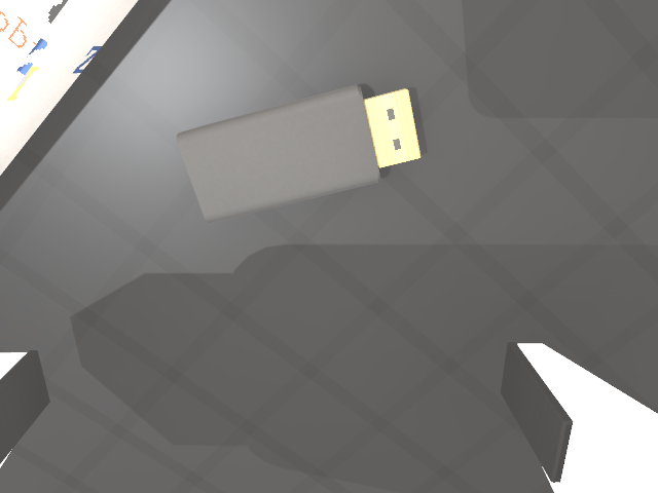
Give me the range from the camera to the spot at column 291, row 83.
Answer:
About 0.100 m.
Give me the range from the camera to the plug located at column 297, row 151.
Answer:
About 0.098 m.
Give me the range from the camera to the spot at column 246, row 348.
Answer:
About 0.124 m.
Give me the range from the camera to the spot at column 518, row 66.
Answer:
About 0.098 m.
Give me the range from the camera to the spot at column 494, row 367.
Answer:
About 0.125 m.
